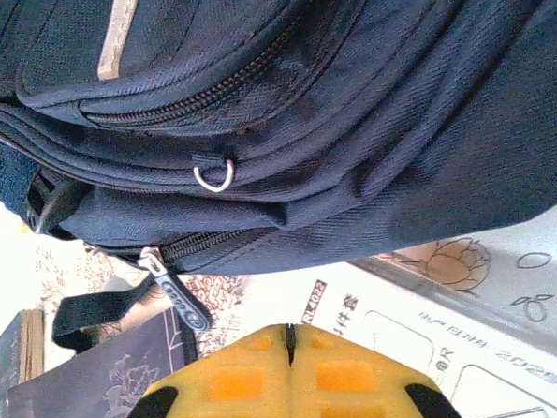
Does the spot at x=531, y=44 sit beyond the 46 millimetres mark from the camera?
Yes.
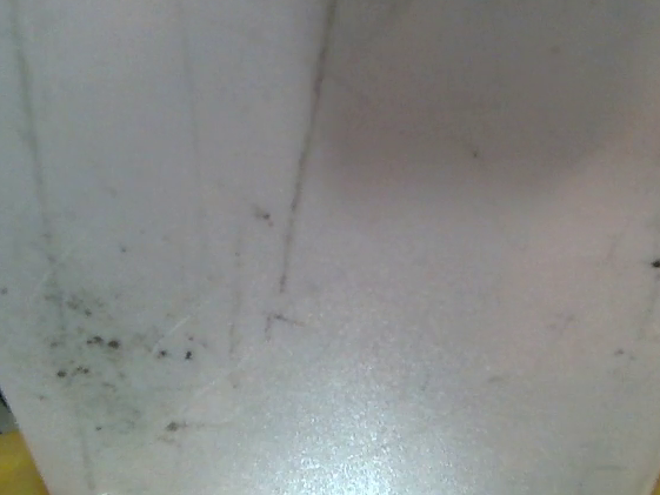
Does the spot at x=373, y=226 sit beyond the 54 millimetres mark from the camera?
No.
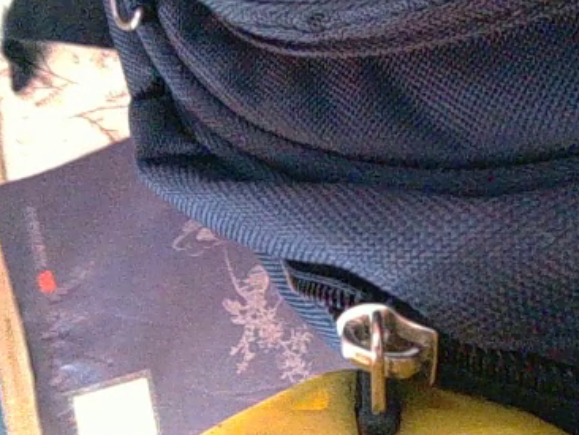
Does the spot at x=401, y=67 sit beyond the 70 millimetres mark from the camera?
Yes.
